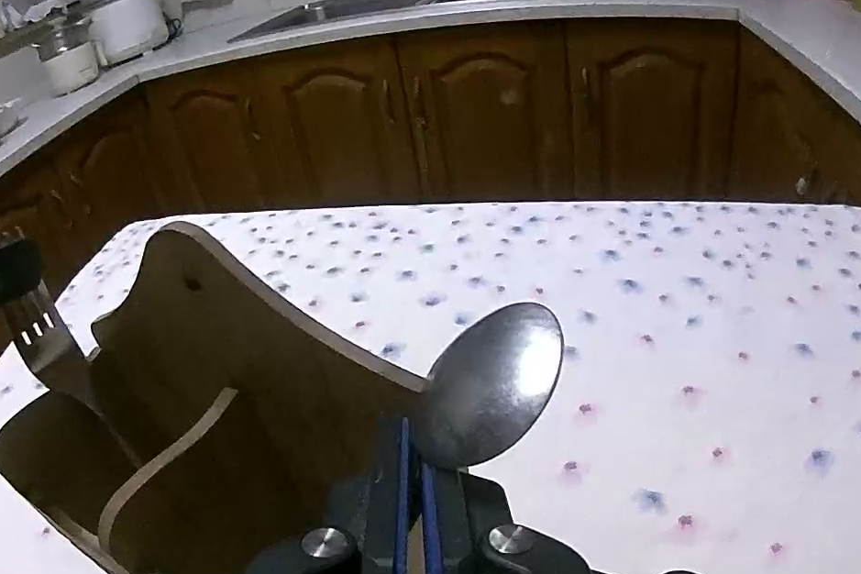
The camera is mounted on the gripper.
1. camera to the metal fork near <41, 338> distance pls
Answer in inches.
6 inches
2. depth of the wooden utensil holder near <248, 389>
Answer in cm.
16 centimeters
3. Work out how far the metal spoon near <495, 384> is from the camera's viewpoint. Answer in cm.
10 centimeters
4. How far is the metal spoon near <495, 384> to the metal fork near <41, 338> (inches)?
6 inches
